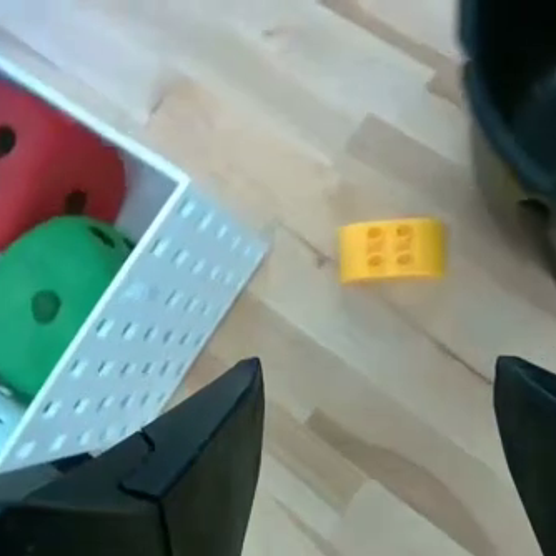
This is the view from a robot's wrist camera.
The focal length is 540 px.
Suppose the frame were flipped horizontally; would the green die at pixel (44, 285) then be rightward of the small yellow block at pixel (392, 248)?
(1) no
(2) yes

2

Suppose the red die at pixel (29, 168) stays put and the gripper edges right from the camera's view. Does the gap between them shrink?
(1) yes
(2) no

2

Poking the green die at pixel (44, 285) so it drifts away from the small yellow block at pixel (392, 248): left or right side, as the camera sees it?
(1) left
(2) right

2

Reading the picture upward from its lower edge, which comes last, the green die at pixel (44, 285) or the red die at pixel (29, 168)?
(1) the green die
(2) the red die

2

